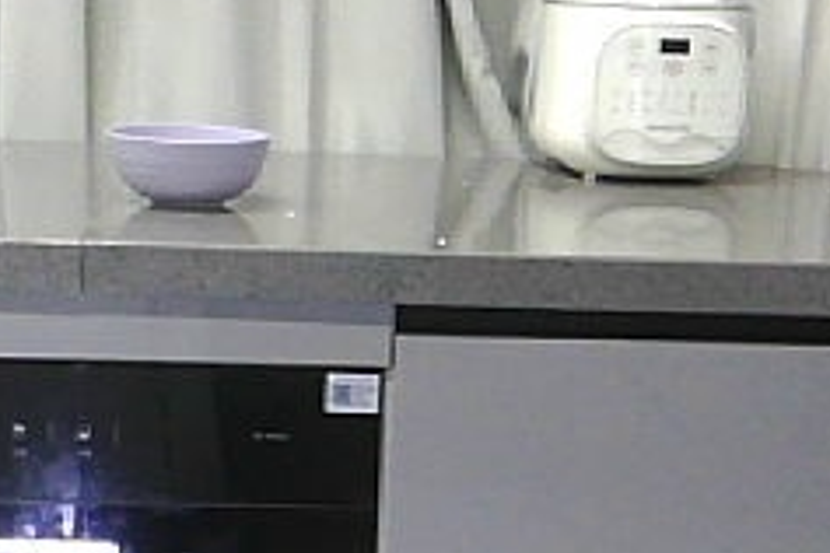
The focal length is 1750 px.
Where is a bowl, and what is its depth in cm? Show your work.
Location: (208, 166)
Endpoints: (113, 164), (260, 164)
Apparent size = 260 - 113 = 147 px
Actual size ≈ 11.6 cm
Depth = focal length * actual size / apparent size = 1750 * 11.6 / 147 = 138.1 cm
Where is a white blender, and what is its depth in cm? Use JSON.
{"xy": [642, 43], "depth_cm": 164.3}
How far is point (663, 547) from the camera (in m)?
1.35
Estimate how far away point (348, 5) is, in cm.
183.3
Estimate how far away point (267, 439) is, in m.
1.30
